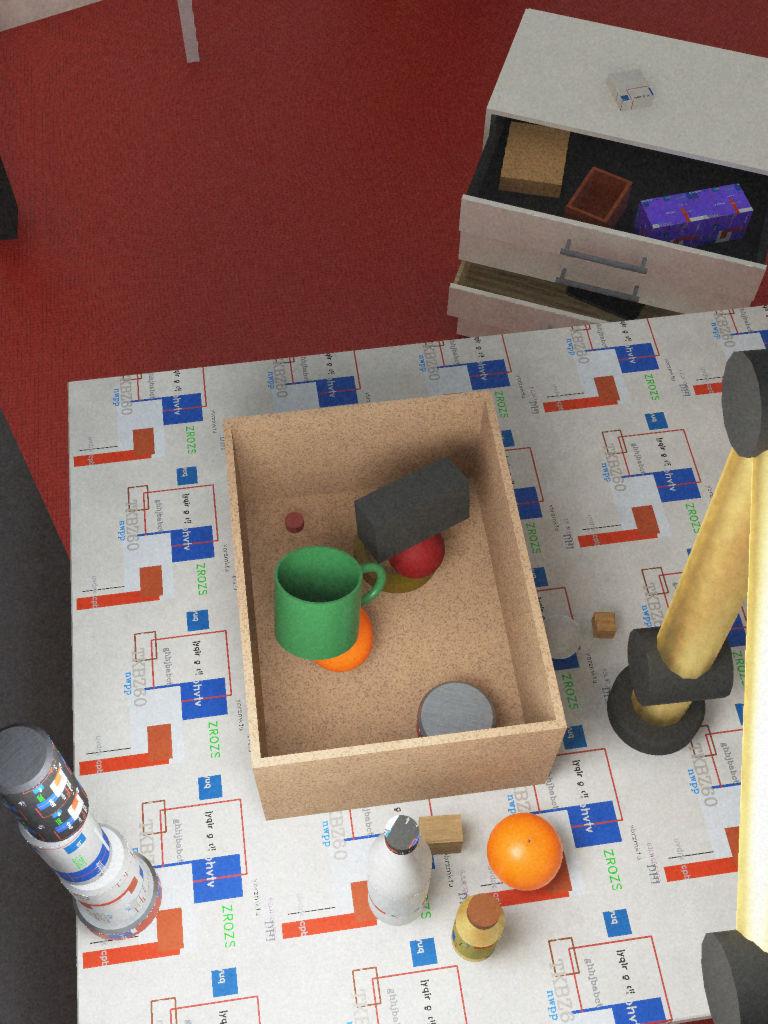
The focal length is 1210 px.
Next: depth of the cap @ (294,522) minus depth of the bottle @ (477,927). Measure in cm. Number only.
33
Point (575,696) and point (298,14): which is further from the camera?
point (298,14)
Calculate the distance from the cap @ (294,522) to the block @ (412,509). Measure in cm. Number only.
21
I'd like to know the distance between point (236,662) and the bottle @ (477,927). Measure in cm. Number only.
42
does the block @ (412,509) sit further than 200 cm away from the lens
no
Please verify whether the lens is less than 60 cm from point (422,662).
no
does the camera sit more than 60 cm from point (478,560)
yes
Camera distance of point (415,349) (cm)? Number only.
159
